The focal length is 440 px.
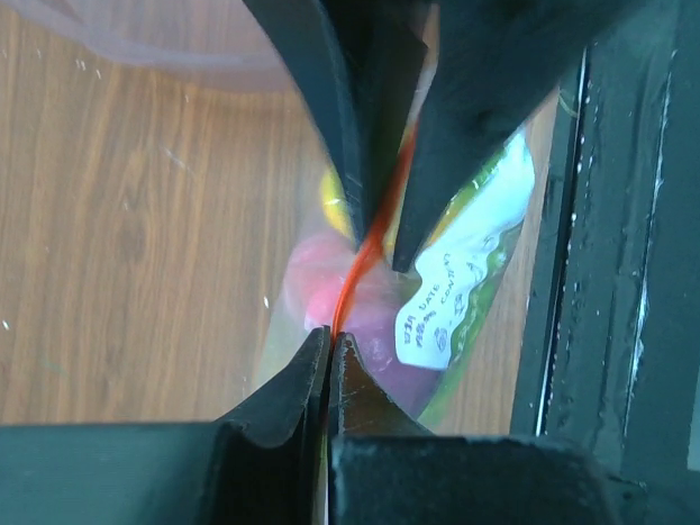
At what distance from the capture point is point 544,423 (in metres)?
0.363

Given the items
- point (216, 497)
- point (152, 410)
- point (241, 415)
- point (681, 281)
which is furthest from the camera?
point (152, 410)

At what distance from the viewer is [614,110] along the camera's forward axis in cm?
36.0

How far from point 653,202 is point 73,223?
52.6cm

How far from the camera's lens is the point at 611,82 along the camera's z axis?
361 mm

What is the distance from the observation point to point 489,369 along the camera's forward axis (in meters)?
0.371

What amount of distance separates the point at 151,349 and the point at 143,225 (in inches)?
4.65

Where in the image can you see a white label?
(457, 289)

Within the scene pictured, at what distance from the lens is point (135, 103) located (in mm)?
426

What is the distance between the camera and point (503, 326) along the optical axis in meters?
0.370

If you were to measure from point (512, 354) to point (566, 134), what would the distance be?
7.60 inches

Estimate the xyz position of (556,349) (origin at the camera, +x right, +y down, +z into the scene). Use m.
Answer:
(0.174, 0.073, 0.363)

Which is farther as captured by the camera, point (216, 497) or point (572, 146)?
point (572, 146)

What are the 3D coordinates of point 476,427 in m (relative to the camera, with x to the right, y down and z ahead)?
(0.109, 0.142, 0.371)

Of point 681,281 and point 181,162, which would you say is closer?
point 681,281

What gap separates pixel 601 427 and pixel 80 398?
0.475 metres

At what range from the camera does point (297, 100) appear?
403 mm

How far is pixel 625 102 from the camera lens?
358 millimetres
